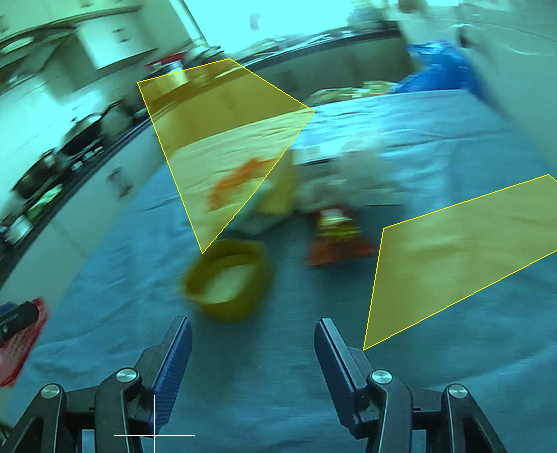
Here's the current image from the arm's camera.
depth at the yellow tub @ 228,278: 229 mm.
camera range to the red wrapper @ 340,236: 195 mm.
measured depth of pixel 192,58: 1651 mm.
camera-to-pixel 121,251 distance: 362 mm.
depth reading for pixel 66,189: 859 mm.
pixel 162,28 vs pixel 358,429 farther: Pixel 162,28.
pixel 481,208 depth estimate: 201 mm.
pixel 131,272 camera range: 307 mm.
